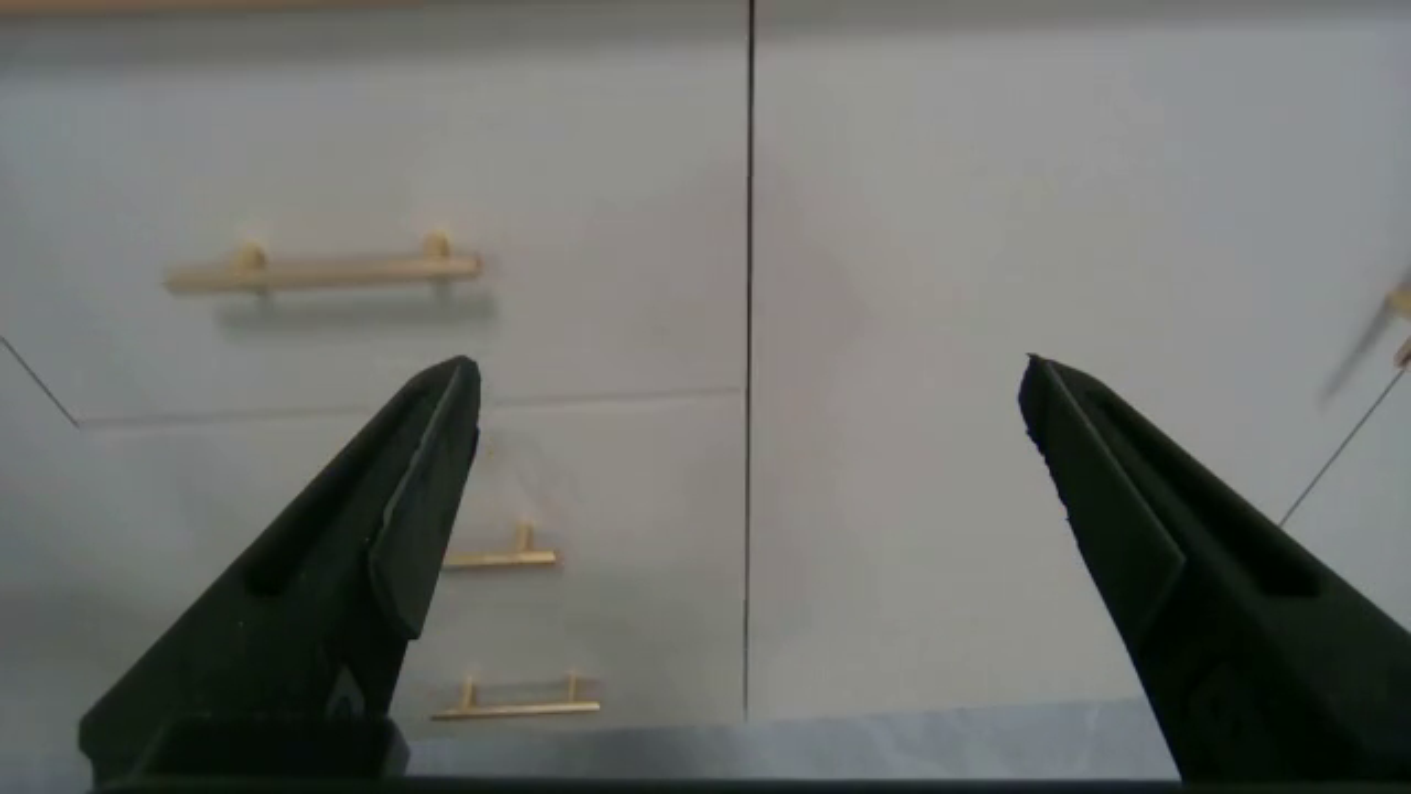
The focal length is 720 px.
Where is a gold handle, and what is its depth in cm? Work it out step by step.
Location: (243, 276)
Endpoints: (168, 274), (474, 255)
Span in the image = √((474 − 168)² + (274 − 255)²) = 307 px
Physical span ≈ 13.9 cm
Distance from the camera = focal length × physical span / span in the image = 720 × 13.9 / 307 = 32.6 cm
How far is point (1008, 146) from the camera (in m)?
0.308
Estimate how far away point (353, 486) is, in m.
0.089
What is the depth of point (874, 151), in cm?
30.6
